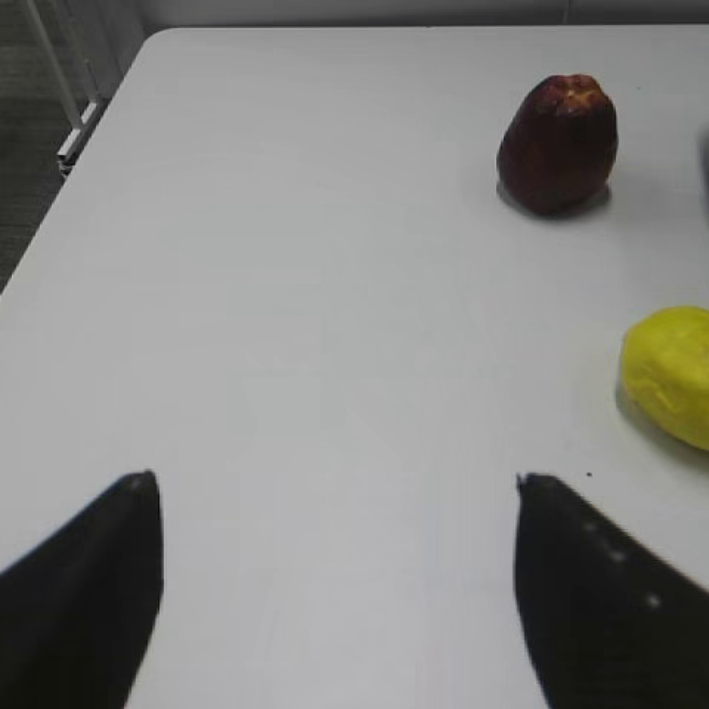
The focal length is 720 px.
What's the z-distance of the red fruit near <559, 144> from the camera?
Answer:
50.5 centimeters
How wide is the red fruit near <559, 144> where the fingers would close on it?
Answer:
8.0 centimeters
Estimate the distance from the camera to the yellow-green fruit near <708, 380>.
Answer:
39.0 centimeters
